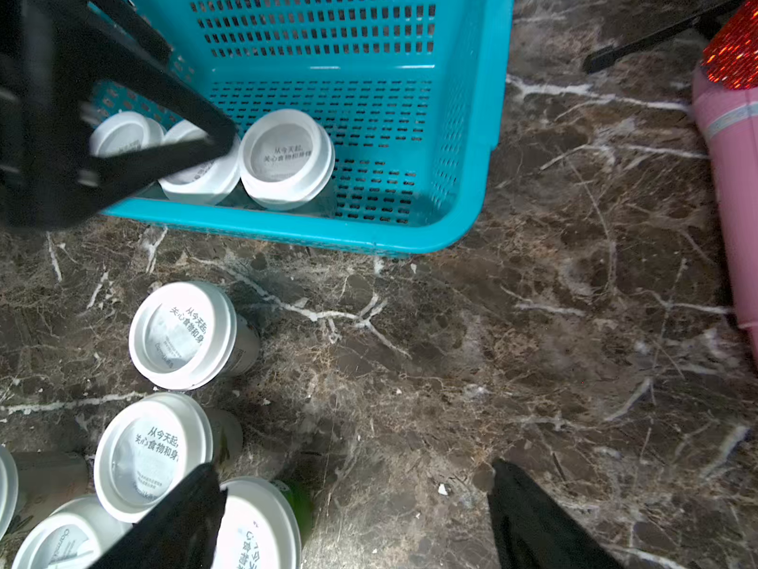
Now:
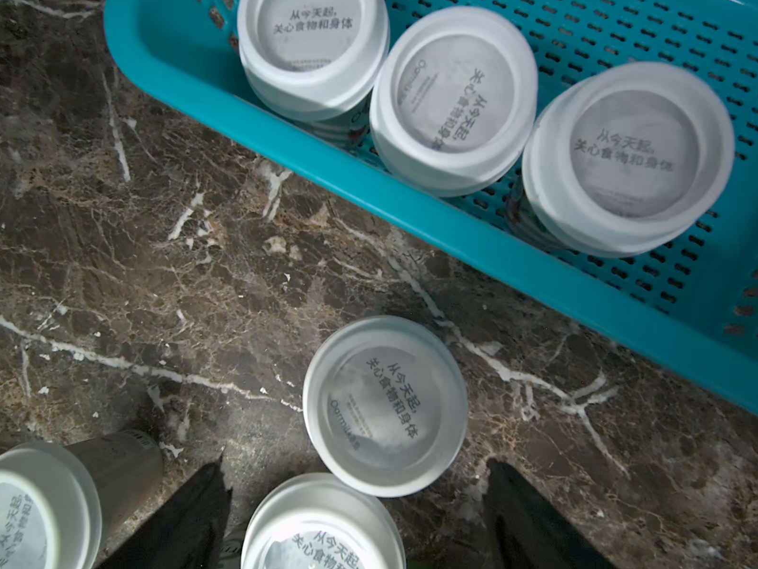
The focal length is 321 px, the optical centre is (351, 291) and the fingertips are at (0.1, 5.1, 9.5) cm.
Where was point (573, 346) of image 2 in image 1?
[352, 282]
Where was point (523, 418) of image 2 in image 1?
[331, 342]
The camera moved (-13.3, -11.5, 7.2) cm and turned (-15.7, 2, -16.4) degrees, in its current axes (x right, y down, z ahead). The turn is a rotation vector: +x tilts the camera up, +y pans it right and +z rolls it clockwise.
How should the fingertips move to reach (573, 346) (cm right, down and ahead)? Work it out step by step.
Same point in image 1: (352, 282)
Lens distortion: small
With the camera's turn undone = (352, 282) rotated by (15.7, -2, 16.4) degrees = (356, 191)
Shift in x = 356 − 573 = -217 px
Pixels from centre = 356 − 351 = 5 px
Depth = (focal length × move right − pixels from centre × move ahead) ÷ shift = (321 × (-13.3) − 5 × 7.2) ÷ (-217) = (-4269.3 − 36) ÷ (-217) = -4305.3 ÷ (-217) = 19.8 cm
Right of the camera ≈ 13.7 cm
Down from the camera ≈ 3.1 cm
From the fingertips = (right, down, depth) − fingertips = (13.7, 3.1, 19.8) − (0.1, 5.1, 9.5) = (13.6, -2.0, 10.3) cm
Between the fingers? no
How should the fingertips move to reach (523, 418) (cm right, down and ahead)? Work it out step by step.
Same point in image 1: (331, 342)
Lens distortion: small
With the camera's turn undone = (331, 342) rotated by (15.7, -2, 16.4) degrees = (319, 245)
Shift in x = 319 − 523 = -204 px
Pixels from centre = 319 − 351 = -32 px
Depth = (focal length × move right − pixels from centre × move ahead) ÷ shift = (321 × (-13.3) − (-32) × 7.2) ÷ (-204) = (-4269.3 − (-230.4)) ÷ (-204) = -4038.9 ÷ (-204) = 19.8 cm
Right of the camera ≈ 10.7 cm
Down from the camera ≈ 7.3 cm
From the fingertips = (right, down, depth) − fingertips = (10.7, 7.3, 19.8) − (0.1, 5.1, 9.5) = (10.6, 2.2, 10.3) cm
Between the fingers? no
